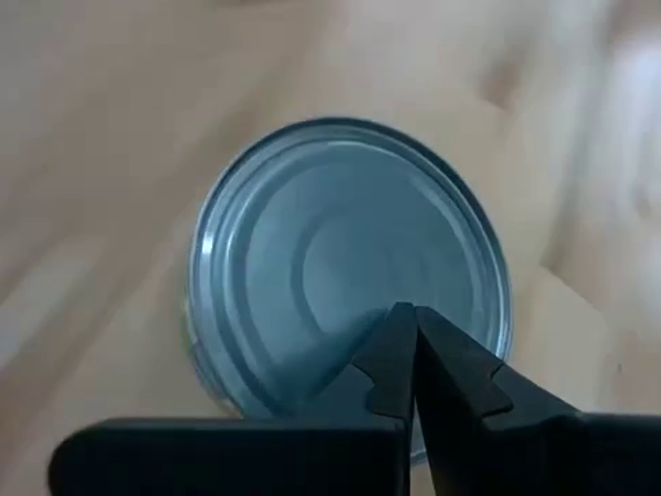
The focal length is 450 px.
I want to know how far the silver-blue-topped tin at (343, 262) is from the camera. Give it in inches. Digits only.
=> 5
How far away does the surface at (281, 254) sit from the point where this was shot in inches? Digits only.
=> 5
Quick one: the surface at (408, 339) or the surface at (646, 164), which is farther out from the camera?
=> surface at (646, 164)
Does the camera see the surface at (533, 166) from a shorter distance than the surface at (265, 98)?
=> no
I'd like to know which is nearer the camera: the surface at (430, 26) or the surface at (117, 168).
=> surface at (117, 168)
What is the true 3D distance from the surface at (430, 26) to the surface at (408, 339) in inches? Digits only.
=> 5
